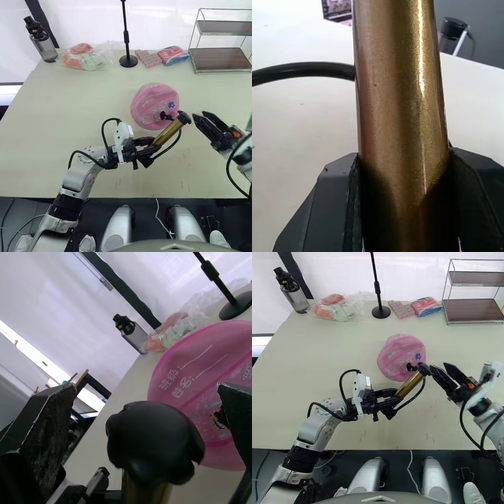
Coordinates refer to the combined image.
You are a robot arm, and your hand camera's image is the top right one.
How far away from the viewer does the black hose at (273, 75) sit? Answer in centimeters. 15.3 centimeters
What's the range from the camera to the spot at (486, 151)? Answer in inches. 15.0 inches
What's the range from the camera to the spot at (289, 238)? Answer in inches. 2.5 inches
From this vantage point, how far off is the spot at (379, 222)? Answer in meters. 0.085 meters
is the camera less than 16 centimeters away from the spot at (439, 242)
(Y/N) Y
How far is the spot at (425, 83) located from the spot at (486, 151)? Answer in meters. 0.311 meters
